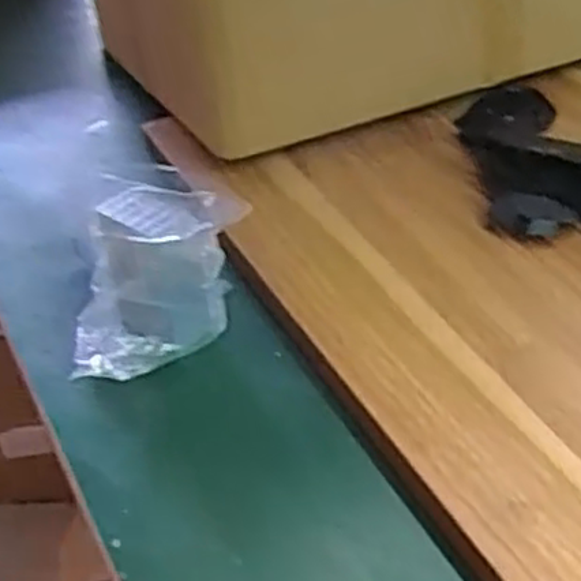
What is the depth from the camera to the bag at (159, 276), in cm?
64.5
